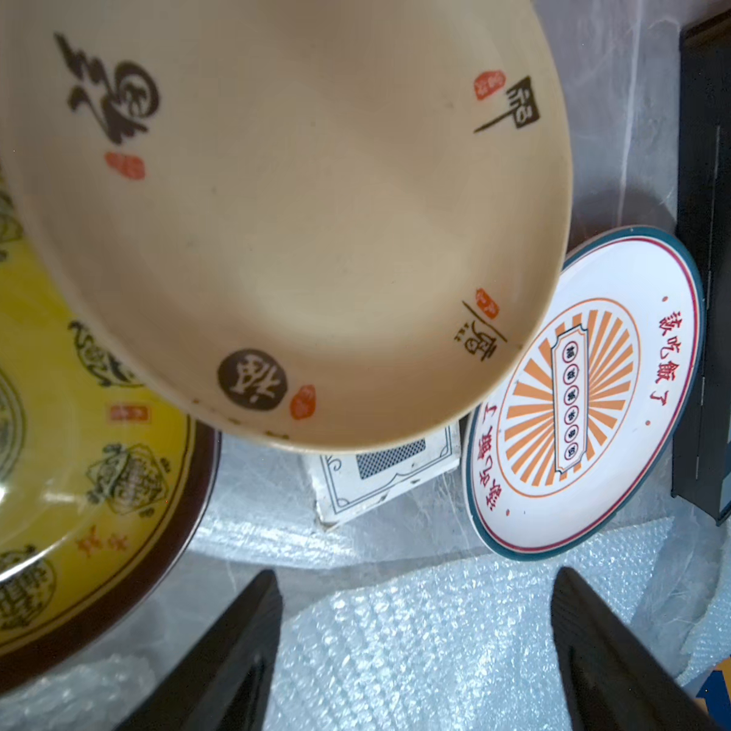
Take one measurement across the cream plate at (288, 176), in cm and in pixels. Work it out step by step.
Physical size: about 14.2 cm
Opposite edges: (25, 225), (568, 225)
Apparent size = 568 - 25 = 543 px
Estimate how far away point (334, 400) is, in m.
0.121
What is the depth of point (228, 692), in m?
0.066
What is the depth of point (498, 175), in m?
0.141
